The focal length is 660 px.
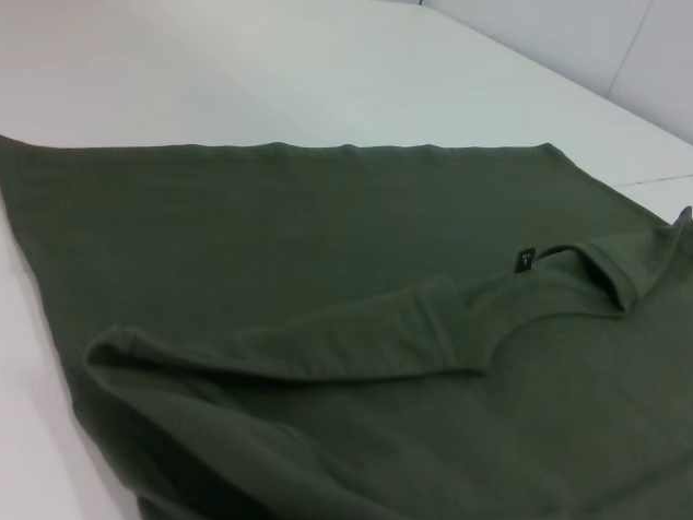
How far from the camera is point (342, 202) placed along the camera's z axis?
0.478 m

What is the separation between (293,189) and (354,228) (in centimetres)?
5.9

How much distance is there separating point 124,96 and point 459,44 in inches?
23.30

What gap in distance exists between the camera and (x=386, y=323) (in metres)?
0.358

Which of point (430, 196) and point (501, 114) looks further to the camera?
point (501, 114)

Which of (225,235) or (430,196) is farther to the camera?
(430,196)

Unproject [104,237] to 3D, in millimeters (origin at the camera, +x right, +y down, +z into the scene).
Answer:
(-135, -12, 371)

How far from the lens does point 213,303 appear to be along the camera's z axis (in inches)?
13.65

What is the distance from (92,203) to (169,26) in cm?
38.5

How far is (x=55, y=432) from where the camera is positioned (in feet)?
0.851

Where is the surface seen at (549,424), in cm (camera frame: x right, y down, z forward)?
(10.0, 8.1, 33.2)

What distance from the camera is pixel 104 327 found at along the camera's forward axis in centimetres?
31.1

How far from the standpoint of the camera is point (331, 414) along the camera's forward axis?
11.84 inches

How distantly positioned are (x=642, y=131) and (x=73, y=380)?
762mm

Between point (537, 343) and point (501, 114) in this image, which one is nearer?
point (537, 343)

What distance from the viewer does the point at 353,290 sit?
388mm

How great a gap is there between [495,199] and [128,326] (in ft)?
1.103

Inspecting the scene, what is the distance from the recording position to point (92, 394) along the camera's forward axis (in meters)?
0.276

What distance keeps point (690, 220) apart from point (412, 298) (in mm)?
311

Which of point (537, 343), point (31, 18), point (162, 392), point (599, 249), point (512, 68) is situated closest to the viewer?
point (162, 392)

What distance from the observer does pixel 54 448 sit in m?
0.253

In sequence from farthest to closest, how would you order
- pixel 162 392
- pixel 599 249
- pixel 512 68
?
pixel 512 68 → pixel 599 249 → pixel 162 392

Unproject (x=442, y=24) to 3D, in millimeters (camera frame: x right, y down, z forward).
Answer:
(150, -370, 1058)
